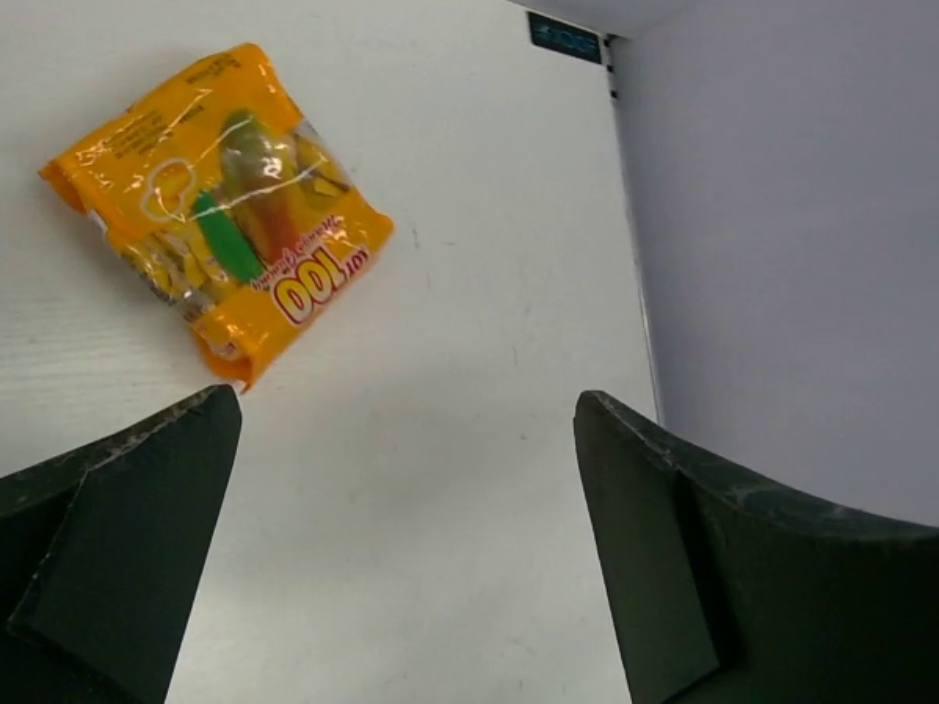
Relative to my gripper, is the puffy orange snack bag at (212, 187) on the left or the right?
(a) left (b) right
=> (a)
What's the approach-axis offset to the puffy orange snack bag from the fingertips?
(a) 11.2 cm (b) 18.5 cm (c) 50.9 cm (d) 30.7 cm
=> (b)
